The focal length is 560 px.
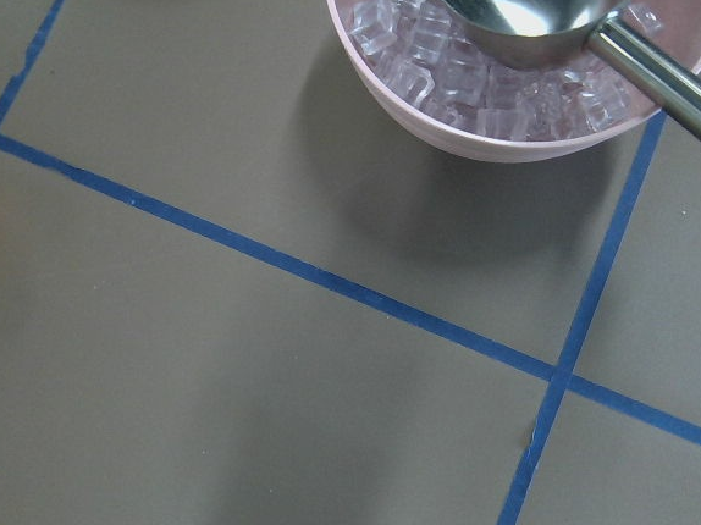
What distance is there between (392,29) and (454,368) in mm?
200

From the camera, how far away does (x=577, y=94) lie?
0.30m

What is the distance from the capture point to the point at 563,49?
0.27 m

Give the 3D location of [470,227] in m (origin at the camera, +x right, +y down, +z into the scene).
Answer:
(0.075, -0.022, 0.349)

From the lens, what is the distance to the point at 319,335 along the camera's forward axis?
342mm

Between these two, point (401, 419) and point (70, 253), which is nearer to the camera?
point (401, 419)

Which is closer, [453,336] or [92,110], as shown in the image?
[453,336]

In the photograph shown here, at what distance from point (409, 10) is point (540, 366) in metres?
0.22

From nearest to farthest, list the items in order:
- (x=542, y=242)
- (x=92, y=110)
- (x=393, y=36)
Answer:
(x=393, y=36) < (x=542, y=242) < (x=92, y=110)

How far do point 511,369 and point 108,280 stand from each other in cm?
25.3

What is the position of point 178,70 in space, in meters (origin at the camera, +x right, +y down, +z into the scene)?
(-0.114, -0.128, 0.378)

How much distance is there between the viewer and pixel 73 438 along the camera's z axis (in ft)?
1.11

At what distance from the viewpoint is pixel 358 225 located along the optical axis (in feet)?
1.16

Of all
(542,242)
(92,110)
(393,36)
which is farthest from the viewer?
(92,110)

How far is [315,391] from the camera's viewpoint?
33.7 centimetres

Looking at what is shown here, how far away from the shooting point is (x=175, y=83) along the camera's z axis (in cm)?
37.6

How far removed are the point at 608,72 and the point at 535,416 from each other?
19.7 cm

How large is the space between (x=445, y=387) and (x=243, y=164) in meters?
0.19

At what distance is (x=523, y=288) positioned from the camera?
0.34 m

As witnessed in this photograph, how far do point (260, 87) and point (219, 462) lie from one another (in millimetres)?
237

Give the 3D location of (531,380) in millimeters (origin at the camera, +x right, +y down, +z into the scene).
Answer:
(107, 70, 331)

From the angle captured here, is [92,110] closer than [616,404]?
No

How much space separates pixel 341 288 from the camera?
34.7cm
